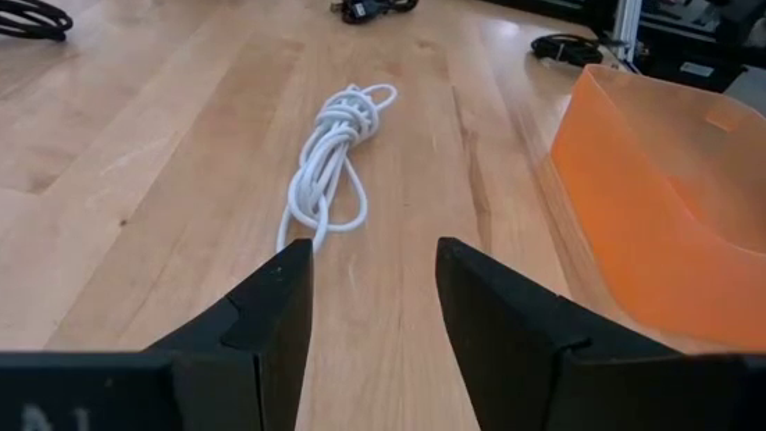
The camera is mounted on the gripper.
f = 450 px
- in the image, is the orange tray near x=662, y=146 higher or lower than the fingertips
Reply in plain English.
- In the image, the orange tray near x=662, y=146 appears higher than the fingertips.
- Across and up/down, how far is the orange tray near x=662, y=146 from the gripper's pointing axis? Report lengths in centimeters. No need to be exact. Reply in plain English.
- It's 24 centimeters right and 3 centimeters down in the gripper's frame.
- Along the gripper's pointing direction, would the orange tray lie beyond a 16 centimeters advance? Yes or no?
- Yes.
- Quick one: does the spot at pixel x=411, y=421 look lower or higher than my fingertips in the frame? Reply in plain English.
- The spot at pixel x=411, y=421 is lower in the frame.
